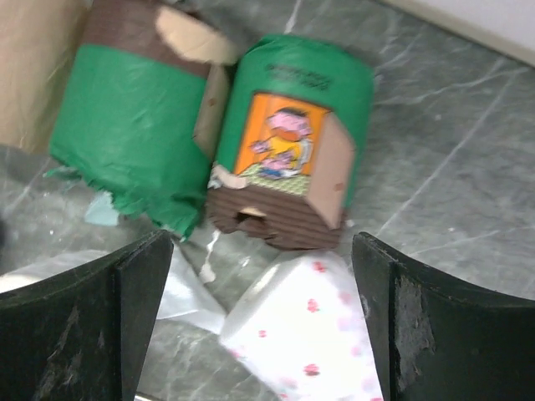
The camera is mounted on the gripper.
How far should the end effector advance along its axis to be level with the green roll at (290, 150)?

6.8 cm

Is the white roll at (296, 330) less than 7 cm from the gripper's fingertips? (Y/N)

N

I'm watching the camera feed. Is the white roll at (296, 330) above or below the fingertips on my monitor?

Below

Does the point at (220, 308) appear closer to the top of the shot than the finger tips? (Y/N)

N

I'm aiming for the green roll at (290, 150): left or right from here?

Right

